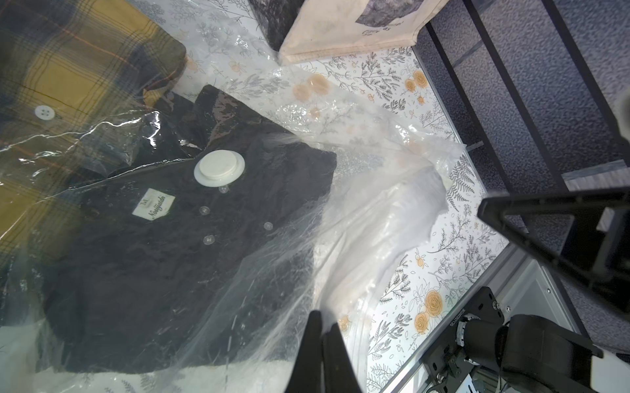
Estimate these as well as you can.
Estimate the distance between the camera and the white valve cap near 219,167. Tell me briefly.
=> Close to 10.4 in.
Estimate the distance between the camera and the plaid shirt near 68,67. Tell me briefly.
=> Close to 8.4 in.
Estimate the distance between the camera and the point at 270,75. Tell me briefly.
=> Close to 13.8 in.
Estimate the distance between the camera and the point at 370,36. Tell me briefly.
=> Close to 15.2 in.
